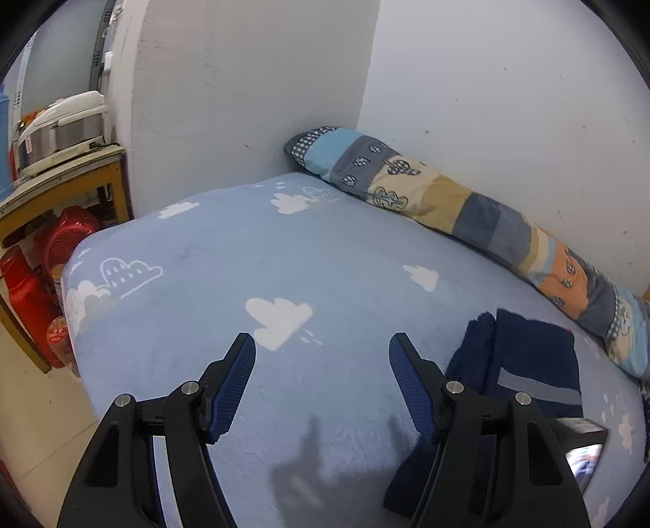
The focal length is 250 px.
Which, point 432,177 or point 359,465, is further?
point 432,177

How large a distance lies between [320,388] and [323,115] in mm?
1008

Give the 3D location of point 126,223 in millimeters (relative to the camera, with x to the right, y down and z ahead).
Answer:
(-504, -122, 486)

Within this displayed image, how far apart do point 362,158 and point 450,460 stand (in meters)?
0.770

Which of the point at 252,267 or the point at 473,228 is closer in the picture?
the point at 252,267

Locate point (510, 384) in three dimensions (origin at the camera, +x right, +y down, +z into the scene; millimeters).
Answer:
(267, 161, 253)

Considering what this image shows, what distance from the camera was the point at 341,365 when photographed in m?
0.302

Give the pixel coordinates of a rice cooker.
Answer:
(61, 130)

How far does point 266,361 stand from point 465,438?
276mm

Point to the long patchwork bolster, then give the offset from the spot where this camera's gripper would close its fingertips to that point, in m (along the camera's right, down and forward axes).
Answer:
(447, 203), offset (0.334, -0.217, 0.463)

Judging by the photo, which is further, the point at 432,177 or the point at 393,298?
the point at 432,177

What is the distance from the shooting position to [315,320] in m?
0.356

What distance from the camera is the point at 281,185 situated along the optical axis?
74.6 centimetres

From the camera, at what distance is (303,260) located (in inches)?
18.22

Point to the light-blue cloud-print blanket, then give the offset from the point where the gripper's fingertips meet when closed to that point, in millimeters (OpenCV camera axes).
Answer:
(284, 252), offset (-73, -72, 345)

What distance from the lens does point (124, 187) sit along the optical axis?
50.9cm

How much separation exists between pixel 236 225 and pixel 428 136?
3.102 ft

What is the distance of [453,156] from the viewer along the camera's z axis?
923 millimetres

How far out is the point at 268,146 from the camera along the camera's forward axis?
0.776 m

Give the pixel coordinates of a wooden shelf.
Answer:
[69, 179]

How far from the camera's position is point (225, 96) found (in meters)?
0.551
